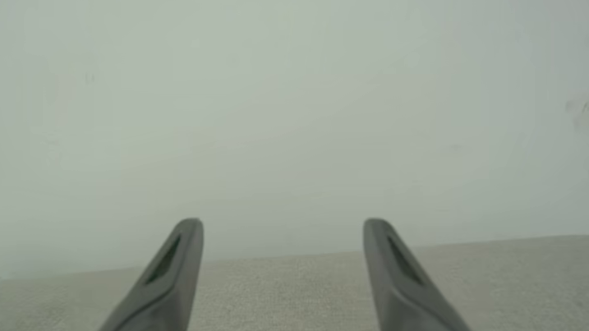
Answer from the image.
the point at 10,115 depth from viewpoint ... 66cm
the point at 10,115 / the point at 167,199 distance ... 30cm
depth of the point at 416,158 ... 62cm
